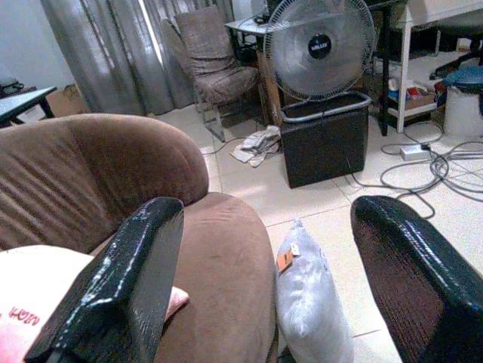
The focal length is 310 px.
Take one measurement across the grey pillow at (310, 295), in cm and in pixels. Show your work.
Real size ≈ 12.1 cm
Opposite edges: (277, 307), (336, 287)
Size in pixels = √((336 - 277)² + (307 - 287)²) = 62 px
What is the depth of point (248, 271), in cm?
63.2
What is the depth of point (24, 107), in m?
1.15
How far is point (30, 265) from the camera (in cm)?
50.4
